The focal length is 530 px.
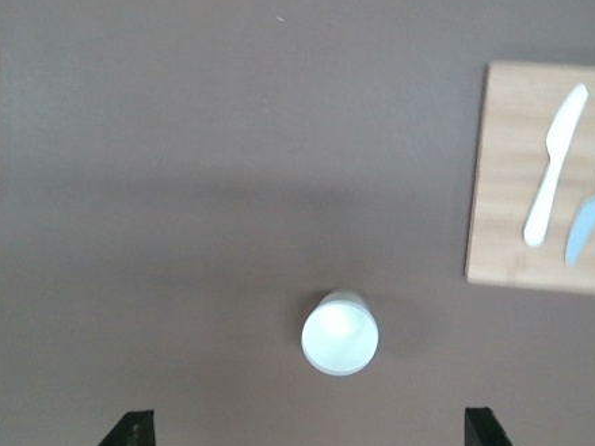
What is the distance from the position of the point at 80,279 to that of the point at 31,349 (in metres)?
0.11

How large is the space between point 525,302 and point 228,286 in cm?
34.5

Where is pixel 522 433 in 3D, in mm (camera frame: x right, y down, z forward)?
(270, 253, 605)

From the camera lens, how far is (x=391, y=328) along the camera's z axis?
60.7 centimetres

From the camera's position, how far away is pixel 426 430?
62.0 cm

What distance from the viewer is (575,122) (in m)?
0.54

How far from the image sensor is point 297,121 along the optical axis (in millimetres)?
585

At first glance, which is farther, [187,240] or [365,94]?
[187,240]

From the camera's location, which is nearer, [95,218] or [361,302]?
[361,302]

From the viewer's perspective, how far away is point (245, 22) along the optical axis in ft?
1.89

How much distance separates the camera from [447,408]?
0.61 m

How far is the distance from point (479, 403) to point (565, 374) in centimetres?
10.7

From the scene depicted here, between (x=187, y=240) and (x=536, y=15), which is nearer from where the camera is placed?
(x=536, y=15)

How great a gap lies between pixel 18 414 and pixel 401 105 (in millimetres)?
602

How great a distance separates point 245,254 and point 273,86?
192mm

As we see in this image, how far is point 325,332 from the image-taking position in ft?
1.78

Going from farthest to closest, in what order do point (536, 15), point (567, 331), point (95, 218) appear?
point (95, 218) → point (567, 331) → point (536, 15)

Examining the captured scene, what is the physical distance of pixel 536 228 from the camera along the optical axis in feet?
1.83

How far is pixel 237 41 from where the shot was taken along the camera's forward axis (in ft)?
1.91

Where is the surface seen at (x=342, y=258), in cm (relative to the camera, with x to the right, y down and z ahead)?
(5.2, 4.1, 60.2)

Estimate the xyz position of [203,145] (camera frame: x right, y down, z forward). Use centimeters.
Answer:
(-10.4, -8.7, 60.3)

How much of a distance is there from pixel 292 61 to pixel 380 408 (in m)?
0.42

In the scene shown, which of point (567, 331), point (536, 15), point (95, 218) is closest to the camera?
point (536, 15)
